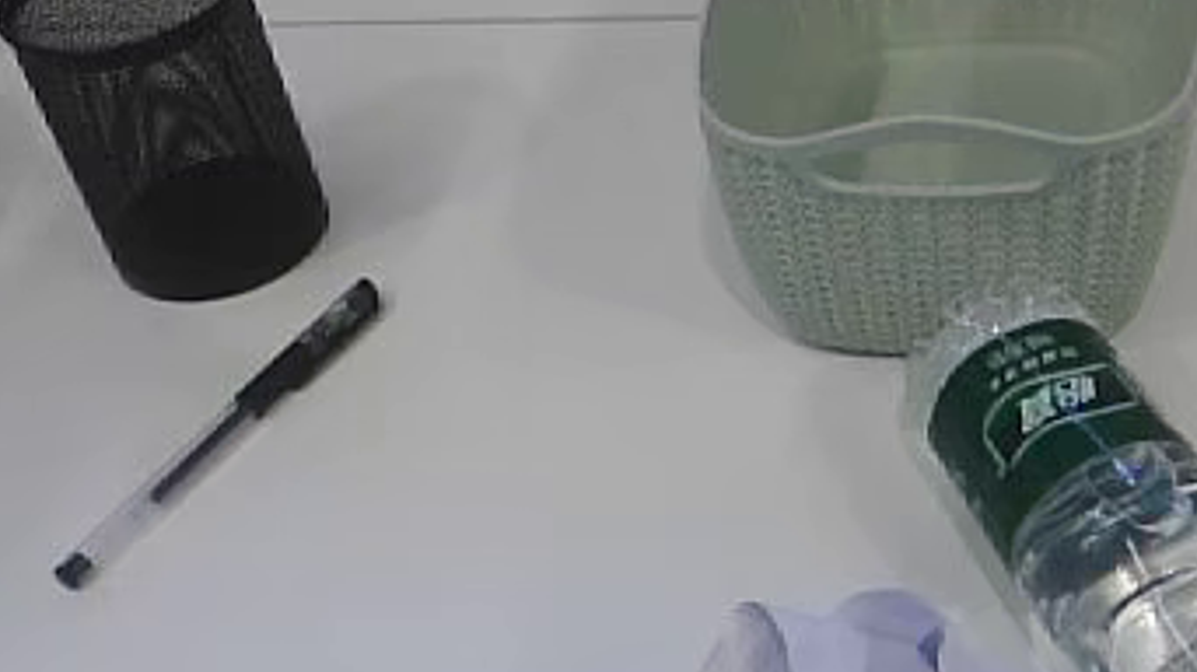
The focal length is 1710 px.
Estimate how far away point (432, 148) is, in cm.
66.9
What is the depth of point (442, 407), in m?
0.565
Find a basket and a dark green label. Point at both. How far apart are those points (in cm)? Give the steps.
Basket: at (953, 36), depth ≈ 67.2 cm
Dark green label: at (1037, 404), depth ≈ 45.6 cm
Gap in the image plane ≈ 15.6 cm
Depth gap = 67.2 − 45.6 = 21.6 cm
Distance = √(gap in the image plane² + depth gap²) = √(15.6² + 21.6²) = 26.6 cm
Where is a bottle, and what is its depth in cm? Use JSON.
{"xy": [1146, 579], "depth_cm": 42.4}
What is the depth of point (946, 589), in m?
0.490
